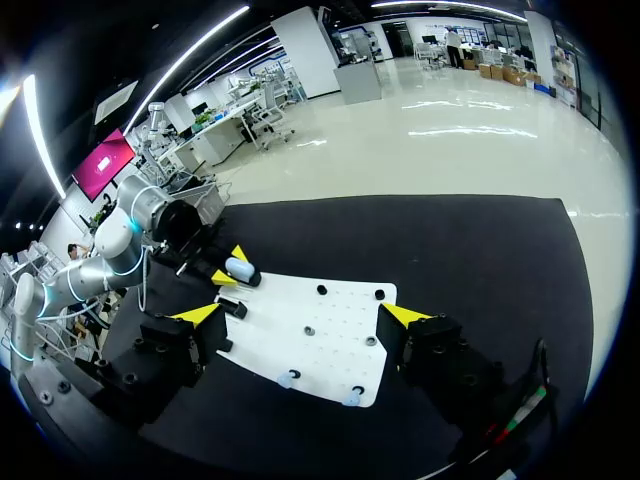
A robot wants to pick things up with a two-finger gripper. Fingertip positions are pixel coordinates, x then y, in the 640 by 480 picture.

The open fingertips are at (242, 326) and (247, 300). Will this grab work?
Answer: Yes

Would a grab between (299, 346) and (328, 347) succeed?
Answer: No

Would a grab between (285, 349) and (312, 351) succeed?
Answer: No

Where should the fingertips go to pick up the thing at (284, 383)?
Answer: [[275, 386], [310, 372]]

